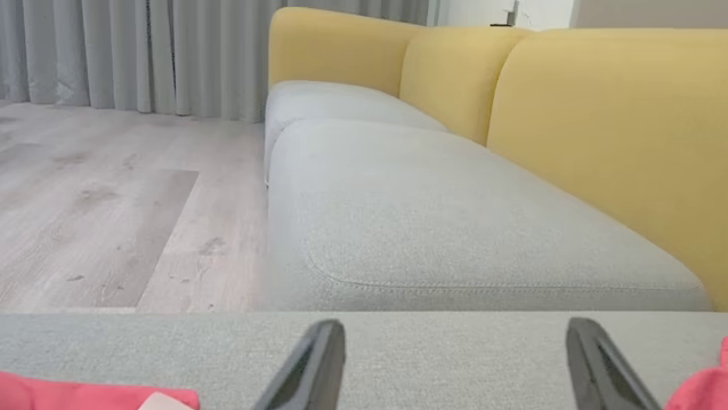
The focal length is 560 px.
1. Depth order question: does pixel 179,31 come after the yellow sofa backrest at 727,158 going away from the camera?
Yes
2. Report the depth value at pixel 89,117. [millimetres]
I'd estimate 3266 millimetres.
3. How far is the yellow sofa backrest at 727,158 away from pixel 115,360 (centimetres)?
Best guess: 79.7 centimetres.
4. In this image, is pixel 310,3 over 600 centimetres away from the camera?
No
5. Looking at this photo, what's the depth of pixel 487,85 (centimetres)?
Estimated at 171.8 centimetres.
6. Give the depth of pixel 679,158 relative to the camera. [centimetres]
About 84.7 centimetres.
